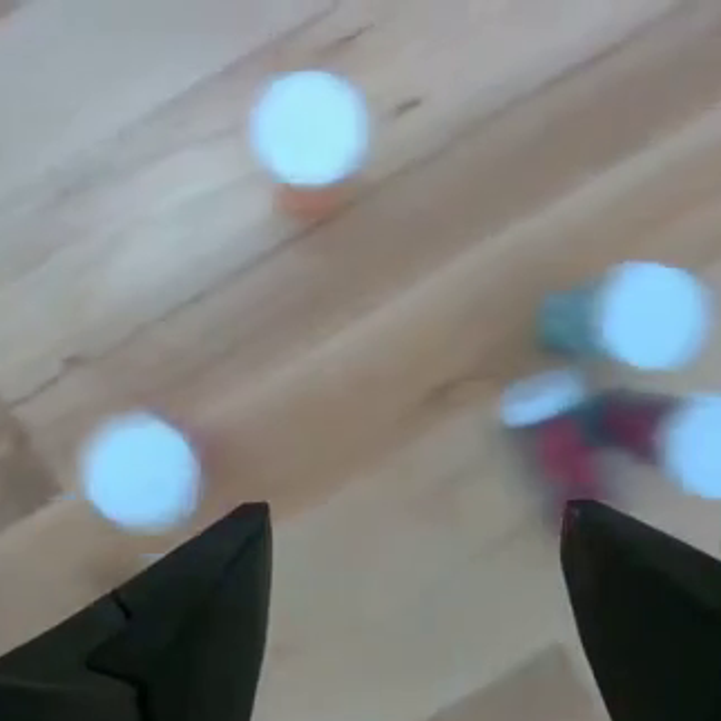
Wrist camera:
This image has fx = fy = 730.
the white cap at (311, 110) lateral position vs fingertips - left: 0.8 inches
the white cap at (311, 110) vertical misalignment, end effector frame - up: 2.5 inches
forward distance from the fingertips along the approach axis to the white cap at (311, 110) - 3.3 inches
